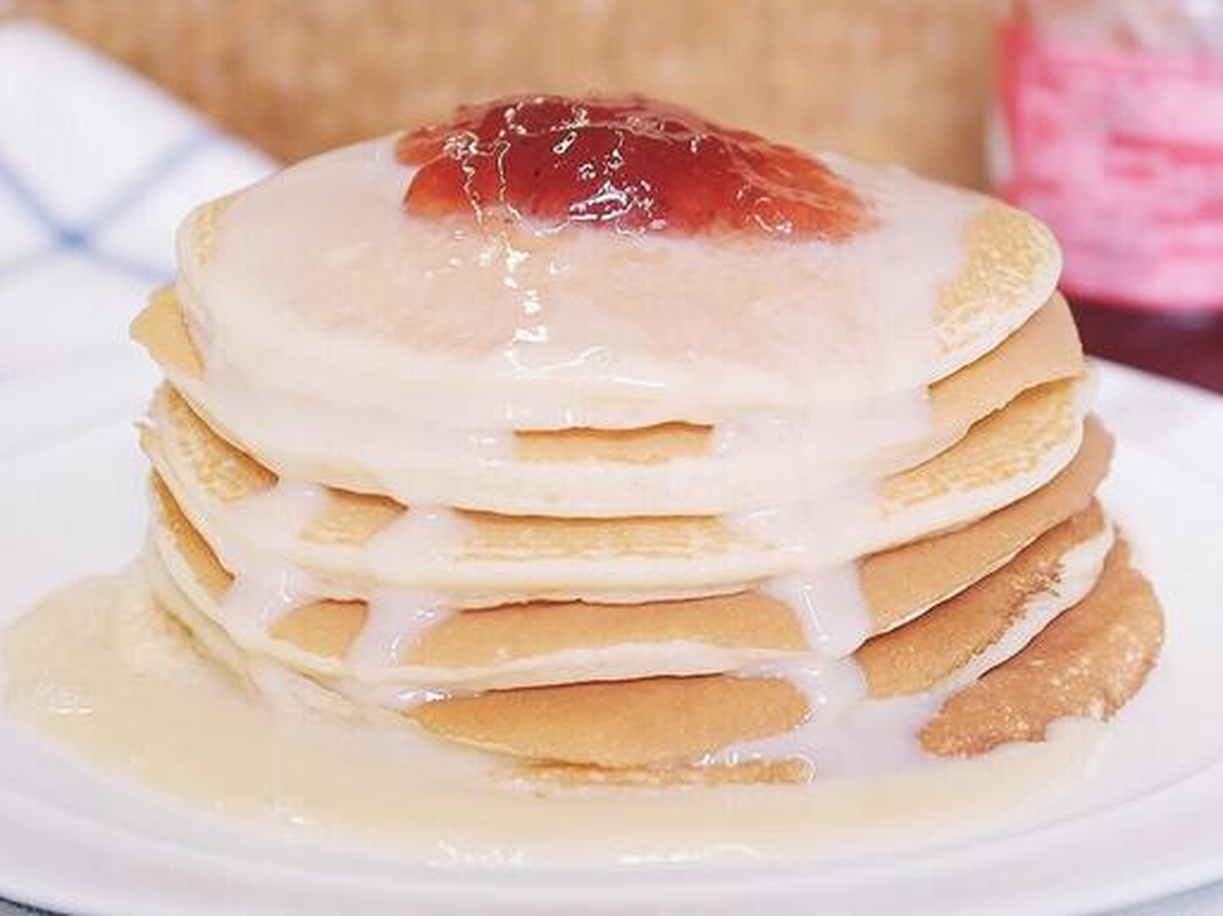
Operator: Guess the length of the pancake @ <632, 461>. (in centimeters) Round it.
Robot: 13 centimetres.
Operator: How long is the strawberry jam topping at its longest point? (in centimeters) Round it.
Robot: Around 6 centimetres long.
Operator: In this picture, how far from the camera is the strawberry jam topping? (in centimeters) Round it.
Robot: About 53 centimetres.
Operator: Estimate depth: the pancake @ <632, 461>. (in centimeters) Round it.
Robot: I'd estimate 50 centimetres.
